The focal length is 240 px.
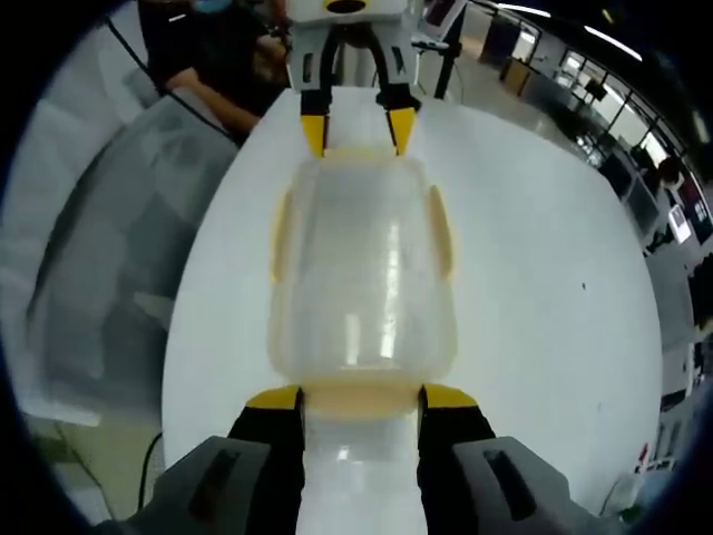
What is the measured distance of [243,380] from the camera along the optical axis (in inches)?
7.53

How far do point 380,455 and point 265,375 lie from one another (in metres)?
0.132

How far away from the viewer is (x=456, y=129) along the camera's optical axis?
38.7 cm

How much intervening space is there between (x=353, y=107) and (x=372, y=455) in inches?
21.82

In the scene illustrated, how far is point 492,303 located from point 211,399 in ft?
1.056

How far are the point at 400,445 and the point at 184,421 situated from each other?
22.7 cm

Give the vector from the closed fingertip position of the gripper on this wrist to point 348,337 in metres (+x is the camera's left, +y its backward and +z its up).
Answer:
(0.020, -0.048, 0.007)

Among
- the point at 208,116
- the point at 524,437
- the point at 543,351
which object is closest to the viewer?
the point at 524,437

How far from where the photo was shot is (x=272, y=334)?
209 millimetres

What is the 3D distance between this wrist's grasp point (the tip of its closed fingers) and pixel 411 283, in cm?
9.3

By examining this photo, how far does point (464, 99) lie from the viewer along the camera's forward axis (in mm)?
2039

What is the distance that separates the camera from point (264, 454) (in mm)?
53

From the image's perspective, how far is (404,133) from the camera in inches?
6.57

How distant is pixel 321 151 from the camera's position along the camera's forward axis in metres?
0.182

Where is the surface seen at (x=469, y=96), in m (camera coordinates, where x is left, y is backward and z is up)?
(-1.396, -2.122, 2.264)

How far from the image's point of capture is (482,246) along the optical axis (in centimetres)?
26.9

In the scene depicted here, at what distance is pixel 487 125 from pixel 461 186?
29.7 centimetres

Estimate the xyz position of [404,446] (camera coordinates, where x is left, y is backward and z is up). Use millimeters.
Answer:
(-42, -175, -161)

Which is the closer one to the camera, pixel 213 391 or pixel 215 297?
pixel 213 391

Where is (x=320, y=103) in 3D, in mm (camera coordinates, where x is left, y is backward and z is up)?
(32, -151, 137)

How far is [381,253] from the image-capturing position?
20.9cm

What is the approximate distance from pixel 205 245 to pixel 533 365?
0.424 meters

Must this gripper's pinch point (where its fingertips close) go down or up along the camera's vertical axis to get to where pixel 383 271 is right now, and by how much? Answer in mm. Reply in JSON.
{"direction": "up", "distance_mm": 58}

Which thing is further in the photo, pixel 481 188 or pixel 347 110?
pixel 347 110

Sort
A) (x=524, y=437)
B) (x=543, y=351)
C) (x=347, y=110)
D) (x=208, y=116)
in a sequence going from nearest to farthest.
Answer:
(x=524, y=437)
(x=543, y=351)
(x=208, y=116)
(x=347, y=110)

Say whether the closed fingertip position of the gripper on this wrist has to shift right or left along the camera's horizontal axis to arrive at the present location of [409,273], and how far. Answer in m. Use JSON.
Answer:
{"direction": "right", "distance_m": 0.032}

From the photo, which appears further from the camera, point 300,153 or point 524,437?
point 300,153
